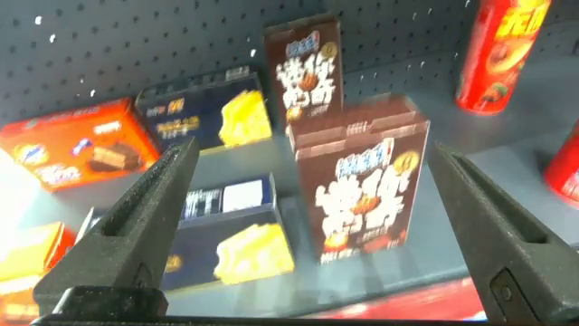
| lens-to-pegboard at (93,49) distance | 14.1 inches |
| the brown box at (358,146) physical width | 3.5 inches |
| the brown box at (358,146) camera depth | 7.7 inches |
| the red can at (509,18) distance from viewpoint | 12.8 inches |
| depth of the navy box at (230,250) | 10.0 inches |
